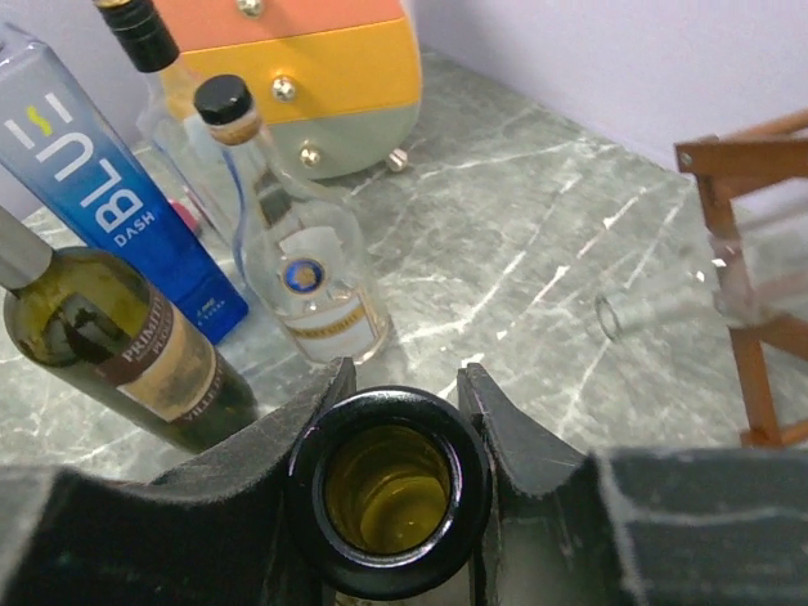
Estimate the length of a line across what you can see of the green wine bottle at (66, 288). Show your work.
Real span: about 6.6 cm
Opposite edges: (25, 355), (90, 249)
Span in the image = sqrt((90 - 25)^2 + (355 - 249)^2) = 124 px
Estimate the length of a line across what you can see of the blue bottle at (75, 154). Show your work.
Real span: about 5.8 cm
Opposite edges: (38, 195), (106, 121)
Span in the image = sqrt((106 - 38)^2 + (195 - 121)^2) = 100 px
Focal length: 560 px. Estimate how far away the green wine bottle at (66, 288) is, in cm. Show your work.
Distance from the camera = focal length * real span / span in the image = 560 * 6.6 / 124 = 29.8 cm
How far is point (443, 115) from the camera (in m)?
0.630
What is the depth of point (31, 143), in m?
0.305
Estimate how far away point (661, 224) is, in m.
0.516
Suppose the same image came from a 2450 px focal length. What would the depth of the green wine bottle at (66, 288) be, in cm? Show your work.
Distance from the camera = focal length * real span / span in the image = 2450 * 6.6 / 124 = 130.4 cm
